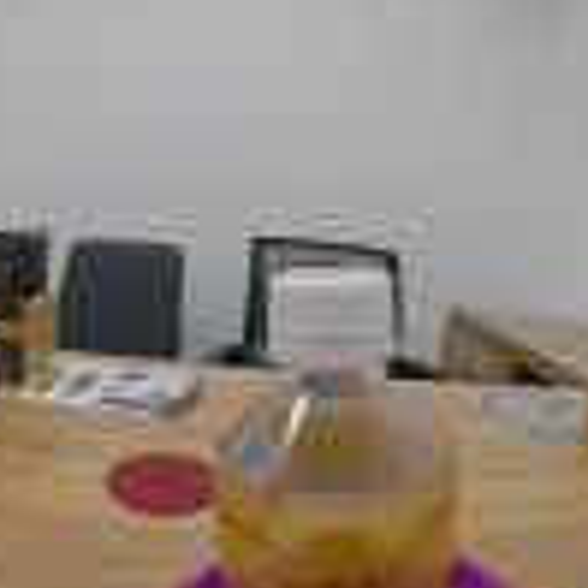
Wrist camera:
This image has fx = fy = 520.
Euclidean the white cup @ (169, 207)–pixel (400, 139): not in this picture
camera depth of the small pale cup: not visible
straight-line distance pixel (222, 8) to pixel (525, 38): 3.7 feet
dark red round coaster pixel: (157, 478)
